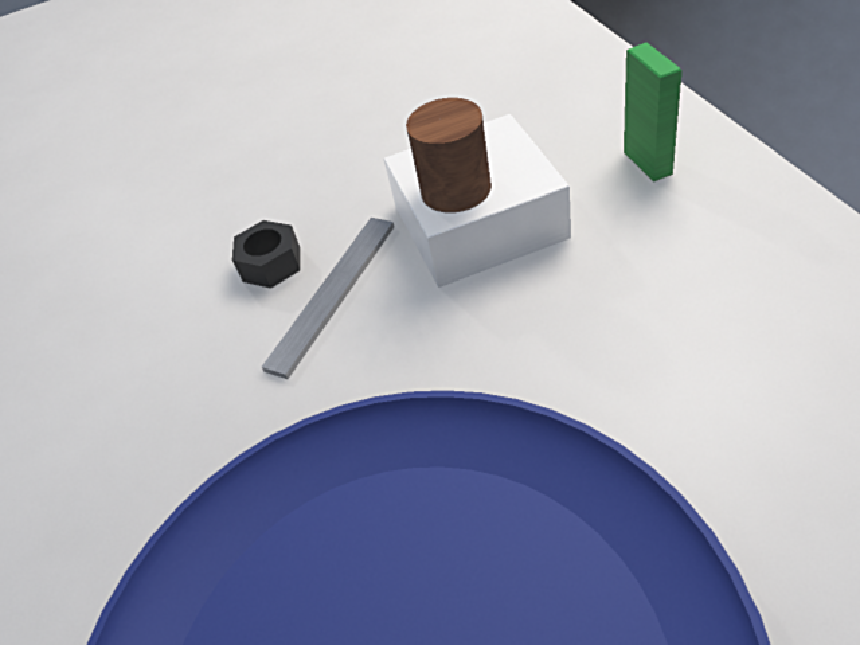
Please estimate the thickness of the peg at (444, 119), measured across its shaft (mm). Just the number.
36
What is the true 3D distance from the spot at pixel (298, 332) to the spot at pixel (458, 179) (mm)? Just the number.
108
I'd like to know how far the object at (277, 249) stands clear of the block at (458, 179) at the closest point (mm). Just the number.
58
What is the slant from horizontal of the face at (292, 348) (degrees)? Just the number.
1
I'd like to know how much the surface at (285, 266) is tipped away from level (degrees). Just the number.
90
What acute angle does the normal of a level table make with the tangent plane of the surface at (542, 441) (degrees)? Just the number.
62
